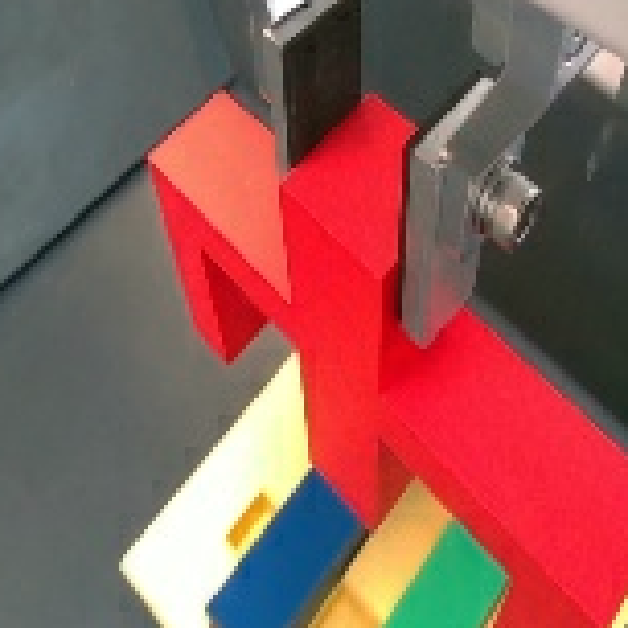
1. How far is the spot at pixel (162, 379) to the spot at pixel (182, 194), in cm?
29.4
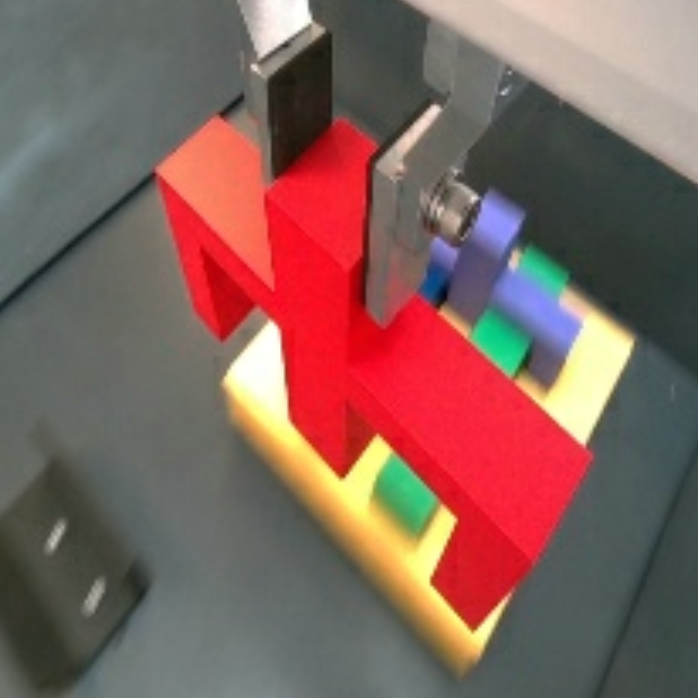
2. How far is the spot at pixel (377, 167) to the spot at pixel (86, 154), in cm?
50.4
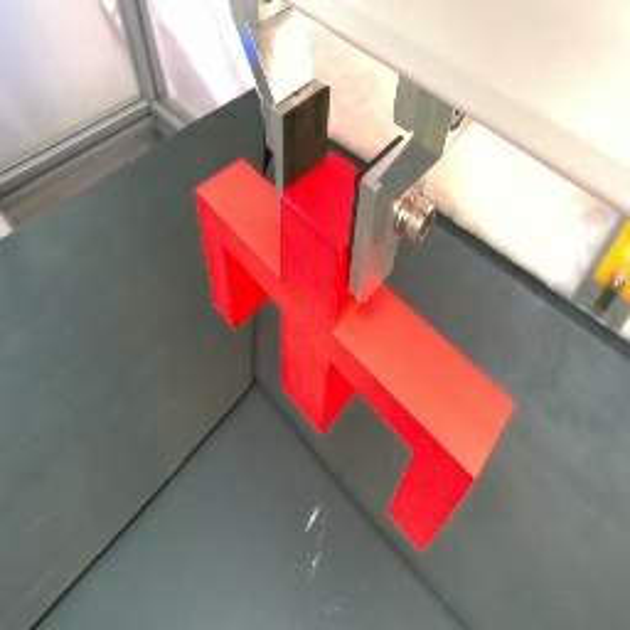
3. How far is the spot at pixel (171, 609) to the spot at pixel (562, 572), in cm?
30.9
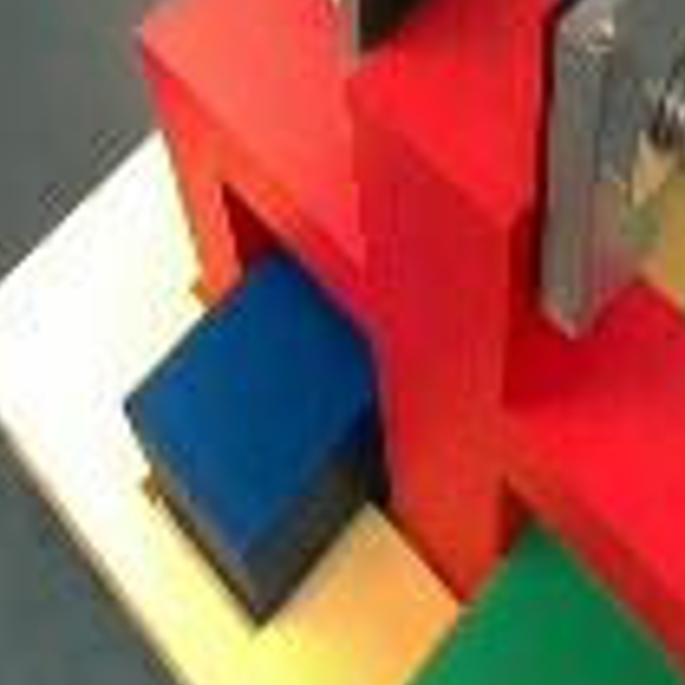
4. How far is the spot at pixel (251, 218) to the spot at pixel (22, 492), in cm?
11.9
